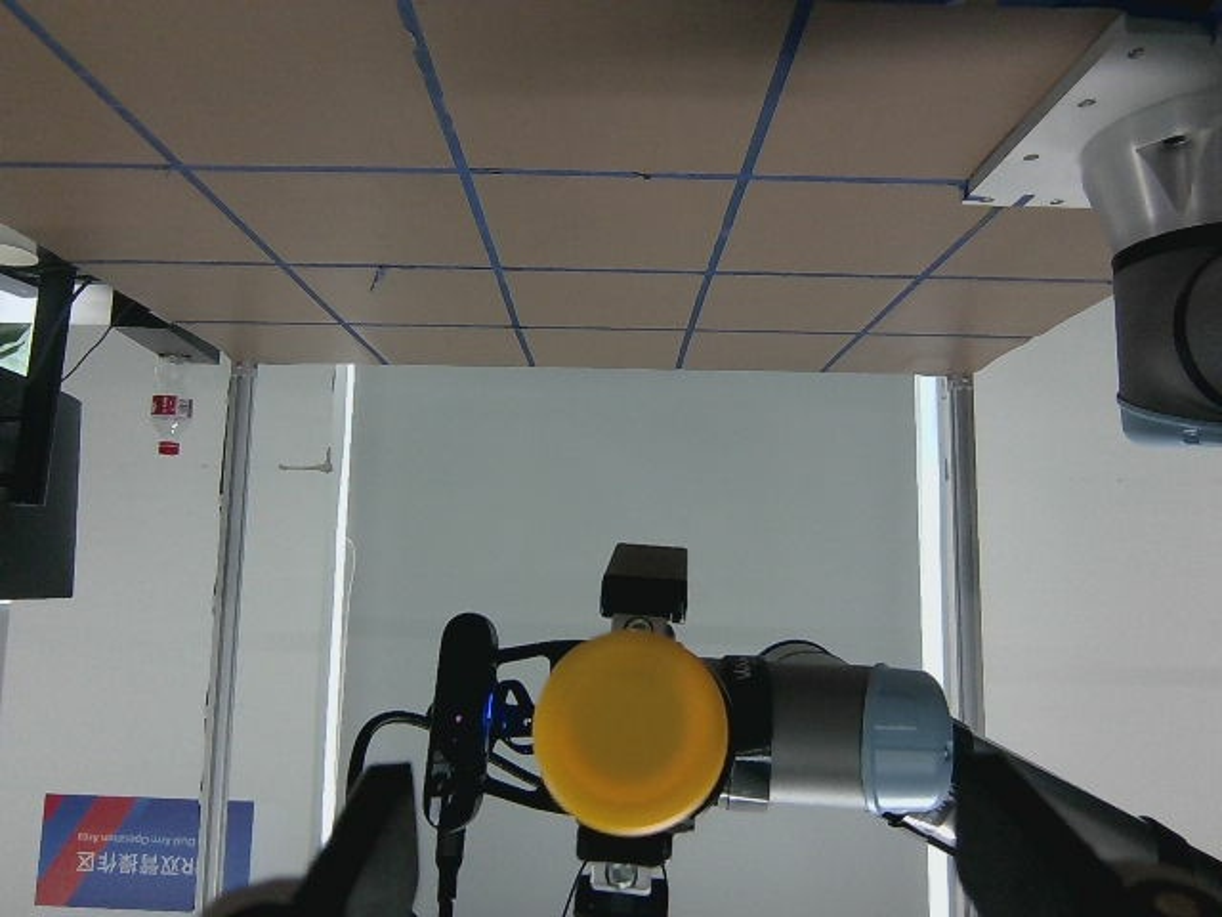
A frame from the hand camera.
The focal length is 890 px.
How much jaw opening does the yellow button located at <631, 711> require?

0.061 meters.

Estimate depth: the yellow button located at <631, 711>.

0.278 meters.

